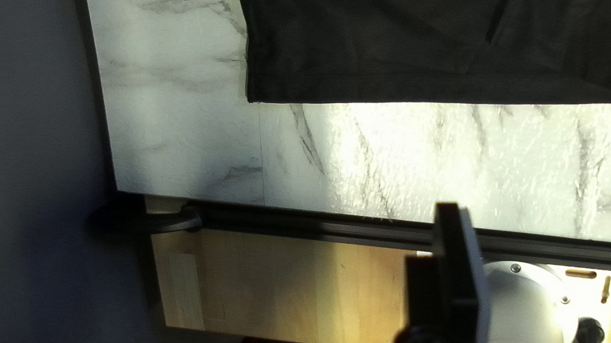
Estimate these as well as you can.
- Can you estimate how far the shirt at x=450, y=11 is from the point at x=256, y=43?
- That's roughly 166 millimeters.
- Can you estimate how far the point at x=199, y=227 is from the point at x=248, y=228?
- That's roughly 50 millimeters.
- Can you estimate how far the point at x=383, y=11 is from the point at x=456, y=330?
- That's roughly 442 millimeters.
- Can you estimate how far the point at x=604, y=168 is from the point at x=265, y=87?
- That's roughly 303 millimeters.
